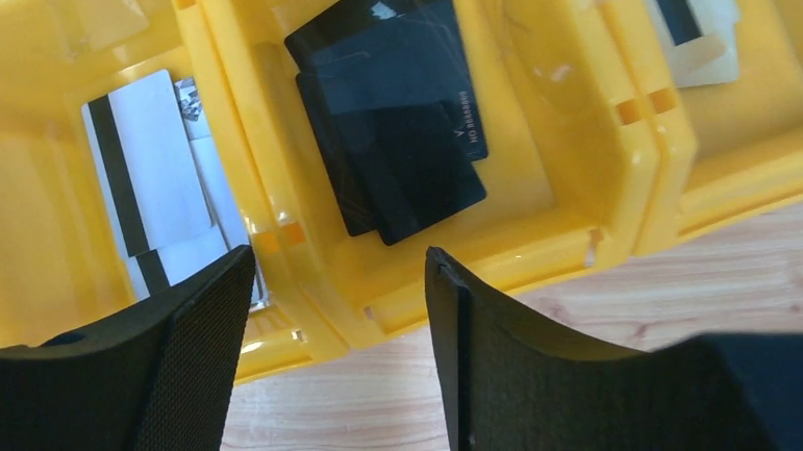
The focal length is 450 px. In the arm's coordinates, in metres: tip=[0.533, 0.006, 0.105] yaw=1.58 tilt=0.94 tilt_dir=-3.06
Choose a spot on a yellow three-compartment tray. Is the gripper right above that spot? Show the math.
Yellow three-compartment tray: pixel (379, 301)
Where the gripper would land: (359, 249)
Gap right in the image ≈ 0.012 m
Gap up in the image ≈ -0.019 m
Image right, in the arm's axes = (cos(yaw), sin(yaw)) = (cos(1.58), sin(1.58)) = (-0.009, 1.000)
Image up, in the arm's axes = (-sin(yaw), cos(yaw)) = (-1.000, -0.009)
Move = gap right × image right + gap up × image up = 0.012 × (-0.009, 1.000) + (-0.019) × (-1.000, -0.009) = (0.019, 0.012) m
Goal = tip + move = (0.533, 0.006) + (0.019, 0.012) = (0.552, 0.018) m
Length of the move = √(0.019² + 0.012²) = 0.022 m
Lined up (within 0.02 m)? 0.022 ≥ 0.02, so no
